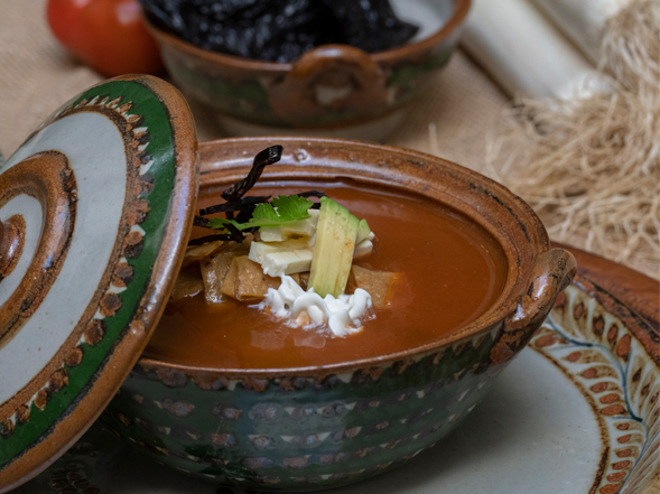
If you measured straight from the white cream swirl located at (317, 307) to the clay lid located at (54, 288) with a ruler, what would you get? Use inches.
roughly 3.9 in
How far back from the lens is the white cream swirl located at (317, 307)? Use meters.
roughly 0.499 m
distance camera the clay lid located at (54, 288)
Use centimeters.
roughly 46.7 cm
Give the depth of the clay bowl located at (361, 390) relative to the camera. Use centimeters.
roughly 46.2 cm
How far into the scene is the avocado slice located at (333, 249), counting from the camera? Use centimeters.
roughly 51.0 cm
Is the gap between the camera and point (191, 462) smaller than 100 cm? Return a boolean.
true
